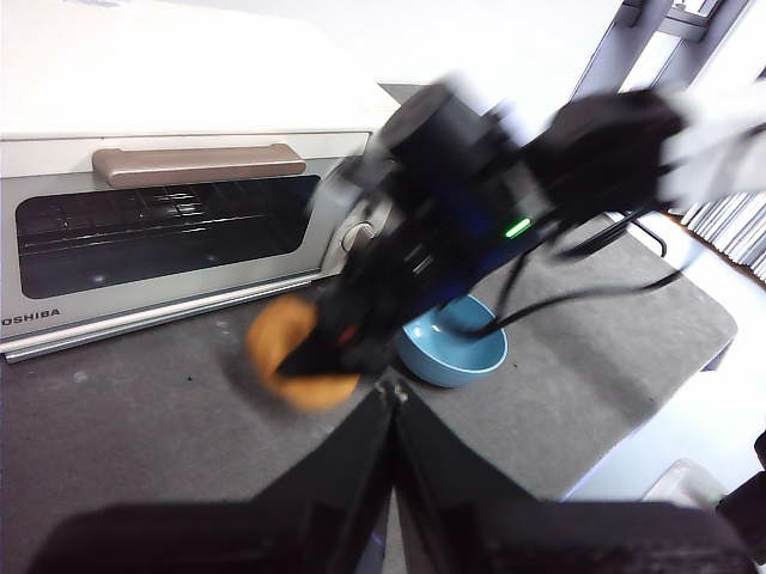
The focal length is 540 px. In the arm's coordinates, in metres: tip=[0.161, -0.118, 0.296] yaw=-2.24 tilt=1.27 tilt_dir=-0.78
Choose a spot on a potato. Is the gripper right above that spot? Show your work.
Potato: pixel (274, 336)
Where the gripper would land: below the picture
Offset right in the picture: about -0.024 m
Offset up in the picture: about 0.231 m
Picture right, in the arm's axes = (cos(yaw), sin(yaw)) = (cos(-2.24), sin(-2.24)) = (-0.620, -0.784)
Picture up, in the arm's axes = (-sin(yaw), cos(yaw)) = (0.784, -0.620)
Move = offset right * picture right + offset up * picture up = -0.024 * (-0.620, -0.784) + 0.231 * (0.784, -0.620) = (0.196, -0.124) m
Goal = tip + move = (0.161, -0.118) + (0.196, -0.124) = (0.357, -0.242) m
Length of the move = sqrt(0.196^2 + (-0.124)^2) = 0.232 m
Lined up (within 0.02 m)? 0.232 >= 0.02, so no
